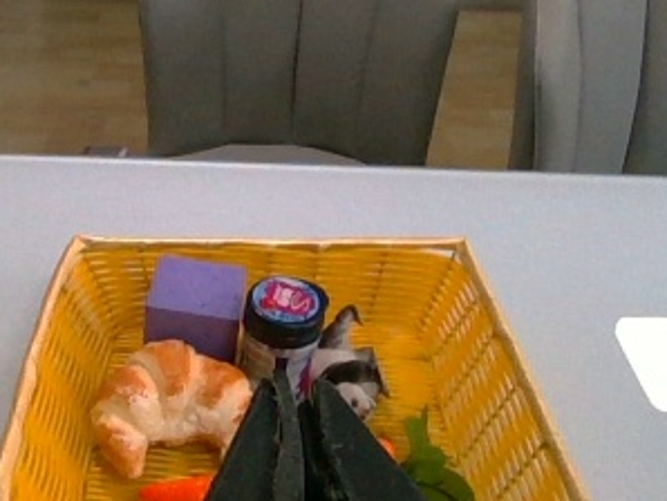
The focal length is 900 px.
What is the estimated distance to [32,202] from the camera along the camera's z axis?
2.502 feet

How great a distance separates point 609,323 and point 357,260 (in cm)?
20.4

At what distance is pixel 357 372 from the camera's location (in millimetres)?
541

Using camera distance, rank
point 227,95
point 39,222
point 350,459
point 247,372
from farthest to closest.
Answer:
point 227,95
point 39,222
point 247,372
point 350,459

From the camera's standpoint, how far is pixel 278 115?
138.9 centimetres

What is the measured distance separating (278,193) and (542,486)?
406mm

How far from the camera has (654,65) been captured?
3.953ft

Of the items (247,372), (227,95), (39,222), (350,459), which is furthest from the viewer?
(227,95)

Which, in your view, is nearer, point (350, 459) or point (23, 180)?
point (350, 459)

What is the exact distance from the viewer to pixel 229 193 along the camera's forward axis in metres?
0.801

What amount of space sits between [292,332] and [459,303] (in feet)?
0.474

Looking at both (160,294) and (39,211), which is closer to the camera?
(160,294)

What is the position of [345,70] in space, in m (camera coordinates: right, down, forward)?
(0.016, -0.264, 1.312)

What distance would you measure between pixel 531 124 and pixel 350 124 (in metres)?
0.320

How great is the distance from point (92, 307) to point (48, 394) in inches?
4.16

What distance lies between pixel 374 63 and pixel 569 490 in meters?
0.918

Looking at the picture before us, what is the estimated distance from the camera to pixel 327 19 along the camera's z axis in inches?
50.26

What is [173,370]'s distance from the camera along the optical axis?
19.85 inches

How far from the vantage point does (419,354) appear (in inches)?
24.16

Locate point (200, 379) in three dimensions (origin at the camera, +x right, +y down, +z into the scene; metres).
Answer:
(-0.077, 0.073, 0.509)

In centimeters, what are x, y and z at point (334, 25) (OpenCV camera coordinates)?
(0.0, -32.3, 127.9)

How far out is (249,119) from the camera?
138.5cm

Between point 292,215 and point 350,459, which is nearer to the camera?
point 350,459
